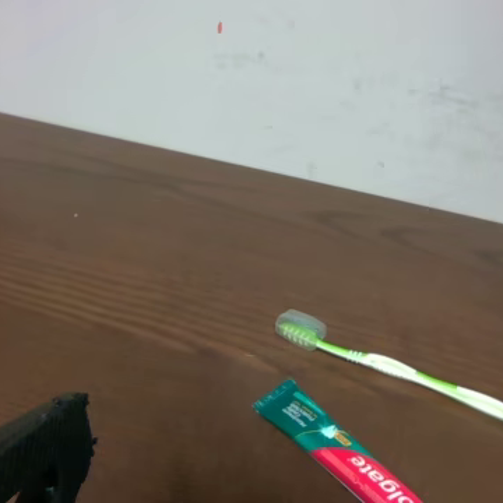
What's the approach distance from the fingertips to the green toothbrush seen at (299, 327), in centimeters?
22.2 cm
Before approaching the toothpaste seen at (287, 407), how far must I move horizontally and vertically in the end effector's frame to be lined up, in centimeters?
0.6 cm to the left, 14.5 cm down
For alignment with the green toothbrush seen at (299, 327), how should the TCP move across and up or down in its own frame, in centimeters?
0.2 cm to the right, 13.7 cm down
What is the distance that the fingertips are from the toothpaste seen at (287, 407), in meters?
0.206 m
